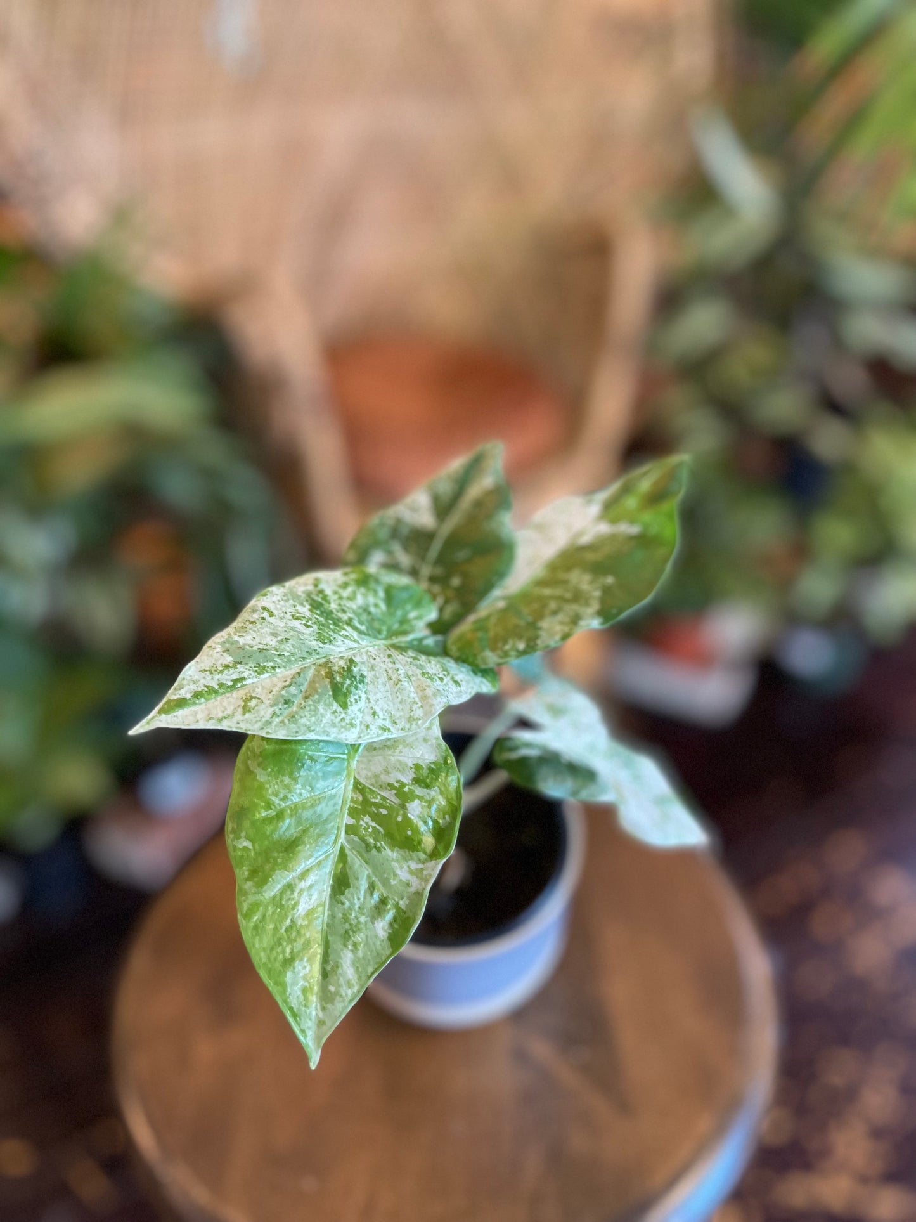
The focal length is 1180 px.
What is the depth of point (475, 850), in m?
0.745
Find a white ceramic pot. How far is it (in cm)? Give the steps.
Location: (486, 958)
Opposite edges: (408, 1020), (584, 851)
Size in the image = √((584 − 408)² + (1020 − 851)²) = 244 px
Actual size ≈ 15.1 cm
Distance from the camera = focal length × actual size / size in the image = 1180 × 15.1 / 244 = 73.0 cm
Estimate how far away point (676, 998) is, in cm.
82.0
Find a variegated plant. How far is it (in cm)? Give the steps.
Location: (388, 694)
Opposite edges: (242, 929), (662, 460)
Size in the image = √((662 − 242)² + (929 − 460)²) = 630 px
Actual size ≈ 29.2 cm
Distance from the camera = focal length × actual size / size in the image = 1180 × 29.2 / 630 = 54.7 cm
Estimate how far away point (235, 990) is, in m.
0.821
